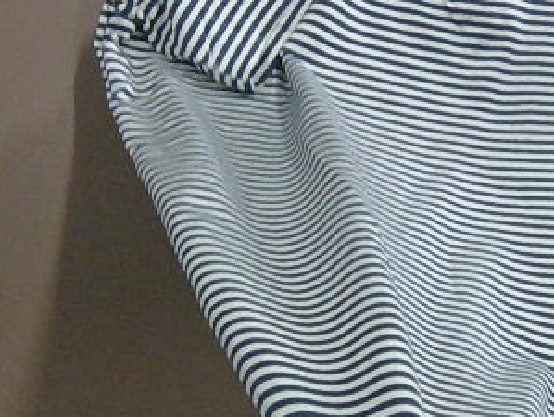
What's the distance to the point at (26, 236) from the camera position? Give it in millimeters. Leave out the unit.

426

Is the shirt near (553, 295) in front of the point at (275, 267), as seen from the camera?

no

depth from camera for the point at (310, 145)
Give it in millimeters. Leave out the unit.

399

How far back from the lens is the point at (519, 93)? Give it in millimeters. Leave out the unit.

473

Estimate, in the real 3D scene, the distance from the point at (26, 236) to the shirt near (553, 295). Give it in millimeters. Leave out the unit.

249

What depth does the camera see the point at (89, 260) at? Give it in millimeters. Leave out the unit.

430

Verify: the point at (521, 15) has smaller depth from the camera than the point at (467, 341).

no

The point at (310, 145) and the point at (89, 260): distance? Give it in millimeters. Leave out the unit.

121

